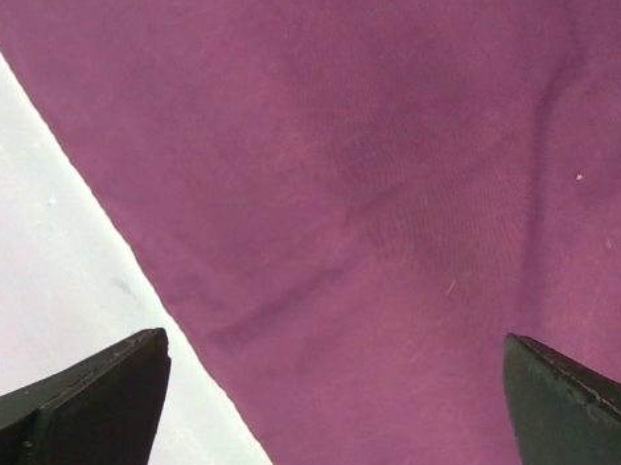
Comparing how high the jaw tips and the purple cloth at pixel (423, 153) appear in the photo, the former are lower.
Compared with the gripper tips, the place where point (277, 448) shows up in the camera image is lower.
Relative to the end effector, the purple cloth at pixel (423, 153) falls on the right.
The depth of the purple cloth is 26.8 cm.
